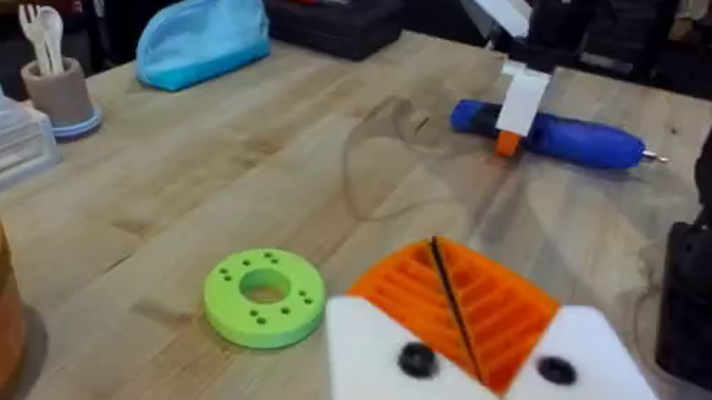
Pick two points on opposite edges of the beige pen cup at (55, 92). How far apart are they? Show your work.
Actual size: about 5.5 cm
Edge pixels: (32, 99), (85, 84)
Size in pixels = sqrt((85 - 32)^2 + (99 - 84)^2) = 55 px
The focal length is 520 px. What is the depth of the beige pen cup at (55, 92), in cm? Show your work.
Depth = focal length * actual size / size in pixels = 520 * 5.5 / 55 = 52.0 cm
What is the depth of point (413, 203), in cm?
51.1
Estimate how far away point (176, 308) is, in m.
0.385
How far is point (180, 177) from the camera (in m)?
0.523
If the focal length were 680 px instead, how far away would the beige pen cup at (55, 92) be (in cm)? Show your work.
Depth = focal length * actual size / size in pixels = 680 * 5.5 / 55 = 68.0 cm
